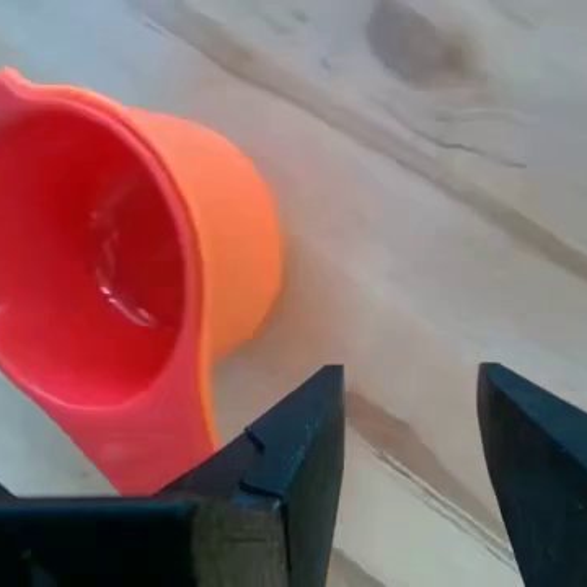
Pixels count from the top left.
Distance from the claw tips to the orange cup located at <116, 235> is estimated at 123 millimeters.
